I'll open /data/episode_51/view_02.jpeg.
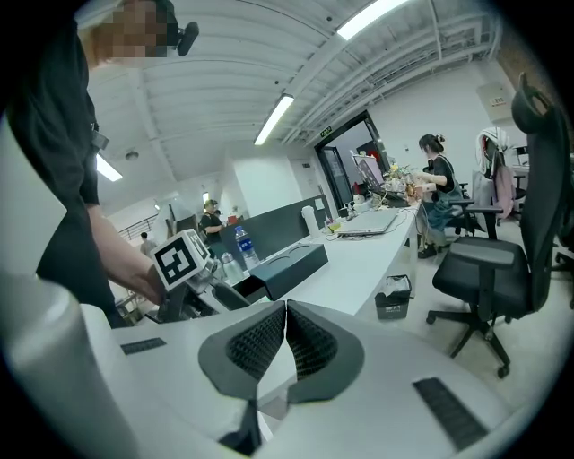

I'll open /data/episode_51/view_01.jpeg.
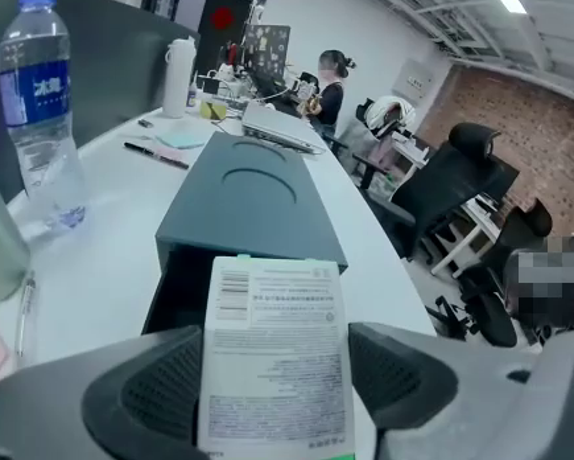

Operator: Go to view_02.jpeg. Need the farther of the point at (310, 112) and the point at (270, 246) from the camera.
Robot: the point at (310, 112)
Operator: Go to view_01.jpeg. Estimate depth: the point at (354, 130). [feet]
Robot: 6ft
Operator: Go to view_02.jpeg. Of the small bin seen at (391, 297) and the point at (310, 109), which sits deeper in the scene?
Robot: the point at (310, 109)
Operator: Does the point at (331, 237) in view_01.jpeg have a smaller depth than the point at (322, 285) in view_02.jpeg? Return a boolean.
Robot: true
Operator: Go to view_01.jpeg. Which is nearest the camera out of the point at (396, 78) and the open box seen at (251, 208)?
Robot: the open box seen at (251, 208)
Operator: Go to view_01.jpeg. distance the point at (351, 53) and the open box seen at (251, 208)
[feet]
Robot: 13ft
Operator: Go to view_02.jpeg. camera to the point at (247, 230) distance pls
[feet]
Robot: 2ft
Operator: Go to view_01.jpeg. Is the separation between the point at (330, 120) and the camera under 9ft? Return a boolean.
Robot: true
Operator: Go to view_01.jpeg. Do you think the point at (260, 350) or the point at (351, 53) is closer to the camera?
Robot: the point at (260, 350)
